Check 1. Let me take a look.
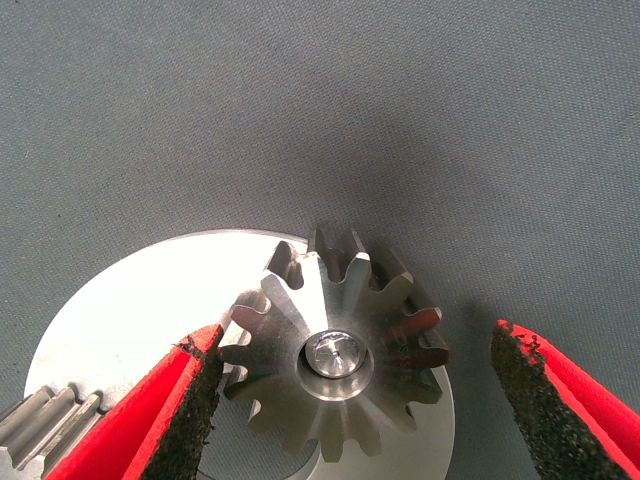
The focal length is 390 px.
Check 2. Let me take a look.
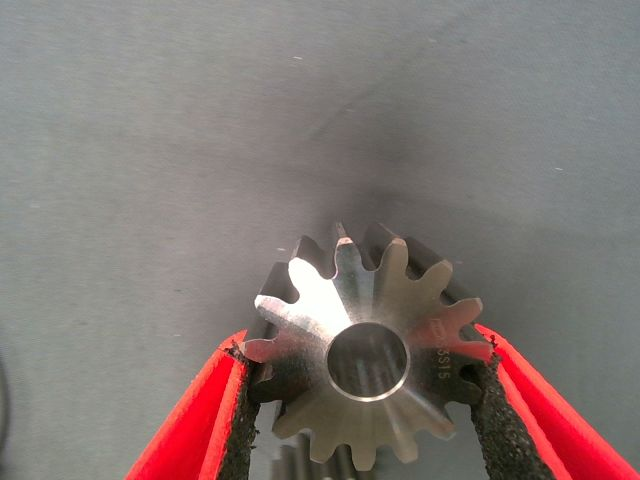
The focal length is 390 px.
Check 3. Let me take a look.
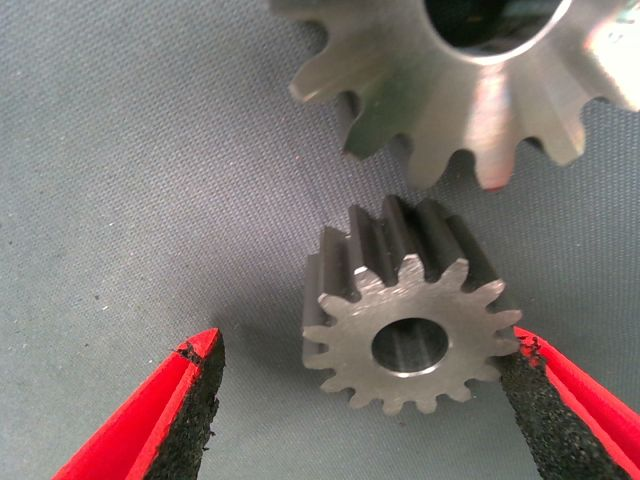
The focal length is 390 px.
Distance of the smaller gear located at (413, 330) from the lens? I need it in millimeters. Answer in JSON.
{"answer_mm": 85}

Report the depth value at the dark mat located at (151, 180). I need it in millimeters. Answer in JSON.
{"answer_mm": 83}

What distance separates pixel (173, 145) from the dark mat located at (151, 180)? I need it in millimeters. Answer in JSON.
{"answer_mm": 10}

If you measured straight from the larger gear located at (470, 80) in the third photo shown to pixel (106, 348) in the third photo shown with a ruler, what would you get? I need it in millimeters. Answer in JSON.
{"answer_mm": 114}

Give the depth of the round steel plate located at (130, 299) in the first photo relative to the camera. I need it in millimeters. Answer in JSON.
{"answer_mm": 110}

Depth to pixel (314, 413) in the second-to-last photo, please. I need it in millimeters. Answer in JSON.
{"answer_mm": 77}

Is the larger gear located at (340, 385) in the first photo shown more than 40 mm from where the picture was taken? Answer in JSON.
{"answer": true}

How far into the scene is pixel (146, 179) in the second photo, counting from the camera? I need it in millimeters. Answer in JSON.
{"answer_mm": 123}

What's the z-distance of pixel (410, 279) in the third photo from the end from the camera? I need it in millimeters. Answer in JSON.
{"answer_mm": 77}

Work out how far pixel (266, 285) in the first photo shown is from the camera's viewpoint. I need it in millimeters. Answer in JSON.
{"answer_mm": 77}

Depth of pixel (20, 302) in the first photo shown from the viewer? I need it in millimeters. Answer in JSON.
{"answer_mm": 116}

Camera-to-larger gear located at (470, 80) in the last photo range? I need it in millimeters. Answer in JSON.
{"answer_mm": 48}

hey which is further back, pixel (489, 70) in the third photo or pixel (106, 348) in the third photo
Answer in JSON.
{"answer": "pixel (106, 348) in the third photo"}

